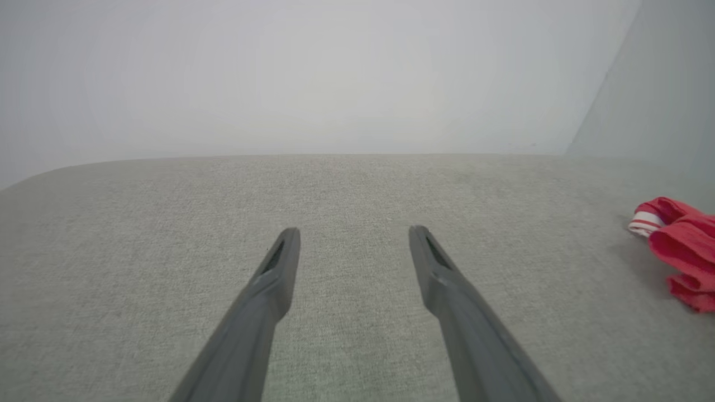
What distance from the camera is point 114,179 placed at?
0.30 metres

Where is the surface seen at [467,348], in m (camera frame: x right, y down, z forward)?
(0.025, 0.036, 0.062)

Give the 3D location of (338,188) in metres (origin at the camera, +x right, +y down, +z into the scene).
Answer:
(-0.018, -0.002, 0.294)

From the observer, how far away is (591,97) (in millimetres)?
629

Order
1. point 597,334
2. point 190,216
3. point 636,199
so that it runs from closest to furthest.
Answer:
point 597,334
point 190,216
point 636,199

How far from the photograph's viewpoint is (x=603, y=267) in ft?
0.71

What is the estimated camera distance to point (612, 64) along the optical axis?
23.88 inches

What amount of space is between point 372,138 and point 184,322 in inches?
18.27

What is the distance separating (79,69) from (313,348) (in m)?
0.55

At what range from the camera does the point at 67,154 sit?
1.521 feet

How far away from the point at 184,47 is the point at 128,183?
24.8 cm

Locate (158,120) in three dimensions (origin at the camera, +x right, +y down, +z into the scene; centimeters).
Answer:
(-33.8, -11.9, 46.8)

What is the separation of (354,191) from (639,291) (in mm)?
245

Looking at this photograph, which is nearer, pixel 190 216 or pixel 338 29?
pixel 190 216

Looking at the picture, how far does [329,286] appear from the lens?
0.617 ft

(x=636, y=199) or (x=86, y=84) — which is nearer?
(x=636, y=199)

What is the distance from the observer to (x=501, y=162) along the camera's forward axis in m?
0.38

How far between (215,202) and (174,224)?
0.04 metres

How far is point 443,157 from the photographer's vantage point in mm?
385

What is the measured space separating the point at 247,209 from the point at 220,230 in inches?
1.29

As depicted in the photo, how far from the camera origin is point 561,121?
0.65 metres

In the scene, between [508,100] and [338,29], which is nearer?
[338,29]

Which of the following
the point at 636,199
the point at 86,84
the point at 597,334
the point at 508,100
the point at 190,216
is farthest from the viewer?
the point at 508,100
